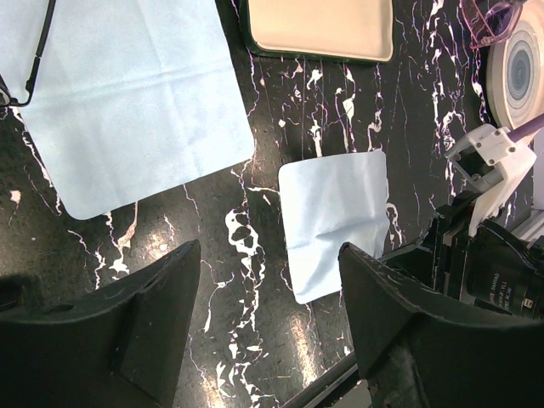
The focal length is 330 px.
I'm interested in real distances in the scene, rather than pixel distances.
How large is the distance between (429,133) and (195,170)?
295 mm

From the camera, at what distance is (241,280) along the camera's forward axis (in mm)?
275

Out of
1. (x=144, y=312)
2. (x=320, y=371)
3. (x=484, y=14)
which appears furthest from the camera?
(x=484, y=14)

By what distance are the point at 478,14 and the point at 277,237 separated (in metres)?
0.372

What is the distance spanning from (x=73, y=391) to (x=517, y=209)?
688mm

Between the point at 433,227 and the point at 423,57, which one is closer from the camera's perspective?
the point at 433,227

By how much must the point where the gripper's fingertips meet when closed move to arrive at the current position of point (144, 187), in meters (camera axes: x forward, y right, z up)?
(0.073, -0.084, 0.033)

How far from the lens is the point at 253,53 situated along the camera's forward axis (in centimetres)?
25.4

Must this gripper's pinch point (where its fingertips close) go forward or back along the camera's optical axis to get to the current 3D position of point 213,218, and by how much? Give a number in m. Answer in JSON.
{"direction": "forward", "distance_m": 0.104}

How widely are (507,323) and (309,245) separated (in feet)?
0.828

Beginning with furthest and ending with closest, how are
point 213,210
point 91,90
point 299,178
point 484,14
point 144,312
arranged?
point 484,14, point 299,178, point 213,210, point 91,90, point 144,312

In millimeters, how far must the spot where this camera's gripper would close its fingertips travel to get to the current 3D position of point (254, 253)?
131

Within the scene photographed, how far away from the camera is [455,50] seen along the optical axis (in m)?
0.402

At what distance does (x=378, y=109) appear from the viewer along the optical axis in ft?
1.115

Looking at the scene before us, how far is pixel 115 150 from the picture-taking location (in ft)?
0.688

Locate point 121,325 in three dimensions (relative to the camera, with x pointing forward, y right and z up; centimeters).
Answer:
(7.3, -3.3, -2.6)

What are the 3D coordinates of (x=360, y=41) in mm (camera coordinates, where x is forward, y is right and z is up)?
(314, 84, 158)

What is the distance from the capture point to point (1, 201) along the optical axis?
0.182 meters

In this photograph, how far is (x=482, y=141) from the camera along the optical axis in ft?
0.751

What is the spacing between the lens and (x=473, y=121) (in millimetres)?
446

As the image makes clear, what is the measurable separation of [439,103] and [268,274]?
29.7 cm

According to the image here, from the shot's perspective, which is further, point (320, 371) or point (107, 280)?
point (320, 371)

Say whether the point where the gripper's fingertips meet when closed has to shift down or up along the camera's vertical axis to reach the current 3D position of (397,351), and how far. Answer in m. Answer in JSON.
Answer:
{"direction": "down", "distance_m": 0.017}

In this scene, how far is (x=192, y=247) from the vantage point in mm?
136

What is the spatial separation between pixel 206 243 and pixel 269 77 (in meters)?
0.141

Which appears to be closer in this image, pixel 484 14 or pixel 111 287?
pixel 111 287

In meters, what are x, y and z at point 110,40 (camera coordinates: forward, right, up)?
(0.200, -0.099, 0.102)
